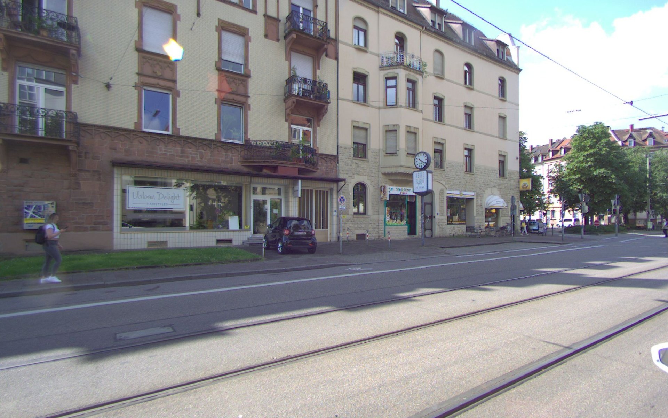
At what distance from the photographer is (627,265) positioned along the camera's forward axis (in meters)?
10.6

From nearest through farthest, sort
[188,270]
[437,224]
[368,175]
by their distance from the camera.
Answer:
[188,270] → [368,175] → [437,224]

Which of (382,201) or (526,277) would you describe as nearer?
(526,277)

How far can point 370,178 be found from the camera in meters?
22.6

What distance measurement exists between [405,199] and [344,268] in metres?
15.3

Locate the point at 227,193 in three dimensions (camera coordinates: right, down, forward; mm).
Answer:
(-7281, -1141, 22789)

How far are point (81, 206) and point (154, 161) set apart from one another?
328 centimetres

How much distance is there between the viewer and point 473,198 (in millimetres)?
28969

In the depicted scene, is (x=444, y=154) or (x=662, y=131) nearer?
(x=444, y=154)

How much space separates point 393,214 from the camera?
26.2m

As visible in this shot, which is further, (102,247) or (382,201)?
(382,201)

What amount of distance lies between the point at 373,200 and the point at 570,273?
14.2 m

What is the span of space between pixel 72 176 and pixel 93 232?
2.28 metres

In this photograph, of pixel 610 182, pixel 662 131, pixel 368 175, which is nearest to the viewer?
pixel 368 175

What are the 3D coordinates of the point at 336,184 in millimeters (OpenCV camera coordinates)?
(25, -1584, 21078)

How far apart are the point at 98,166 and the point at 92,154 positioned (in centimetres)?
48

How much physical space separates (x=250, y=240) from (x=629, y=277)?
47.2ft

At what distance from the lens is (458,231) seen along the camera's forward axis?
27648 millimetres

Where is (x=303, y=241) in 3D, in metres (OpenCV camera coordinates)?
(-1.40, 1.24, 14.73)

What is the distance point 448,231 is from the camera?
27027 millimetres

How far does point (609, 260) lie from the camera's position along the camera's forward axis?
1187cm

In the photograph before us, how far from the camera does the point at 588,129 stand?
142 ft

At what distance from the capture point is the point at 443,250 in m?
17.1
